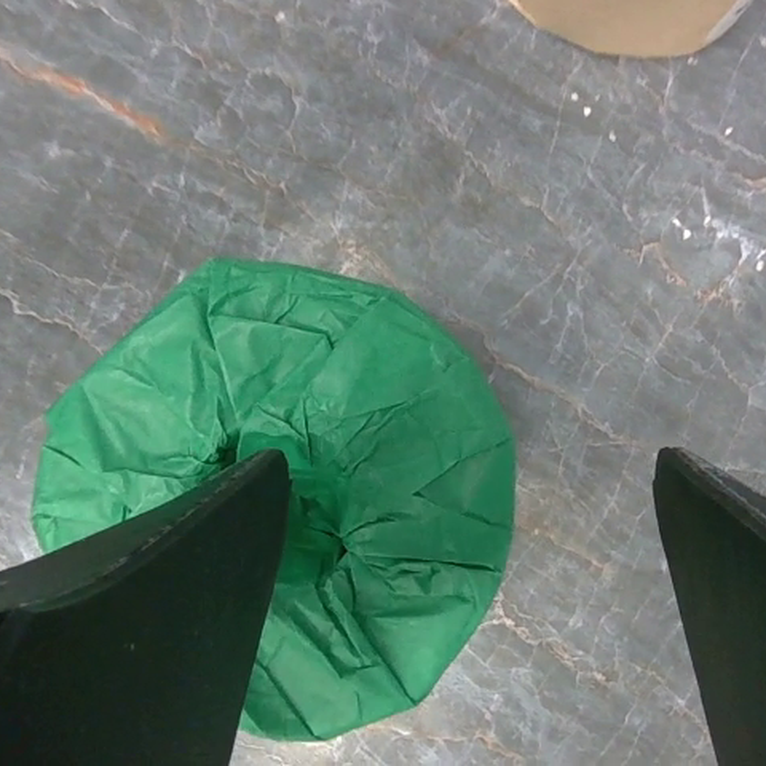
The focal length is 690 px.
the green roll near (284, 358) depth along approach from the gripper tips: 2.2 centimetres
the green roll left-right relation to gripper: Left
